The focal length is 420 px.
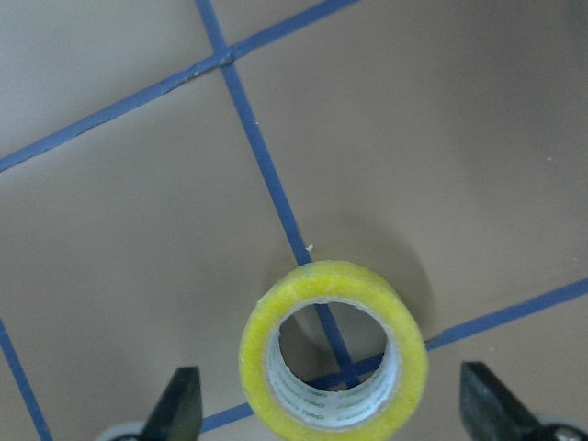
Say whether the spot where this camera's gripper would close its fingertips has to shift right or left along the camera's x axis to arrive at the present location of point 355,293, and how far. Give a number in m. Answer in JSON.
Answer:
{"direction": "right", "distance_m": 0.022}

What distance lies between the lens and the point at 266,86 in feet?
0.97

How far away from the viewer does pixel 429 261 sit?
0.960ft

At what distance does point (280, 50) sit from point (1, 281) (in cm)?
27.5

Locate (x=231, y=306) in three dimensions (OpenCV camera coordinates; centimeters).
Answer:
(-5.0, 6.5, 30.9)

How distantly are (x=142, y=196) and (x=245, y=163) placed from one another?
80 millimetres

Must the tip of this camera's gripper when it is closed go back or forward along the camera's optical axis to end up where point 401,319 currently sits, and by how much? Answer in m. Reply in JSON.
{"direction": "forward", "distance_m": 0.088}

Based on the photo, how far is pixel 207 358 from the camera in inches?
12.36

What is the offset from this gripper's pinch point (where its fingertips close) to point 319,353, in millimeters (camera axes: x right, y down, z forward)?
(3, 38, 146)

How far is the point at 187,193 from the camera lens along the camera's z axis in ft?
1.01

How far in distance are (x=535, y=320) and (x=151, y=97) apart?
30.9cm

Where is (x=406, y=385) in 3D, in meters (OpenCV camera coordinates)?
(0.063, 0.100, 0.252)

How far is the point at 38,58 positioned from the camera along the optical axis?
312mm

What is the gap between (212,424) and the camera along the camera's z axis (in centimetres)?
31.7

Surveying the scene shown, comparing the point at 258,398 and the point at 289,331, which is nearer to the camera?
the point at 258,398

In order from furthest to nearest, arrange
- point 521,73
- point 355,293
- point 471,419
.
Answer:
point 521,73 → point 355,293 → point 471,419

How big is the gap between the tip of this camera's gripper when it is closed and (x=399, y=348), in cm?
10.4

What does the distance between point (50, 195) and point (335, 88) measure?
0.737 ft

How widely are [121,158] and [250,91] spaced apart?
4.19 inches

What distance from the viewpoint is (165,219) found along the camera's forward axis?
31.0 cm

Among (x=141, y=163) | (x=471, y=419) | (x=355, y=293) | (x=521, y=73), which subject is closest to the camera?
(x=471, y=419)

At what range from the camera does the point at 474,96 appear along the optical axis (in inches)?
11.12

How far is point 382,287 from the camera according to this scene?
0.25 meters

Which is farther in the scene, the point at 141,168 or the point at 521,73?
the point at 141,168

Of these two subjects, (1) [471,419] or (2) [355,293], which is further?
(2) [355,293]

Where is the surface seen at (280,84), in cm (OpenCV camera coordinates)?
(-1.3, -9.3, 29.5)

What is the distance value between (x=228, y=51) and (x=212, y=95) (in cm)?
3.2
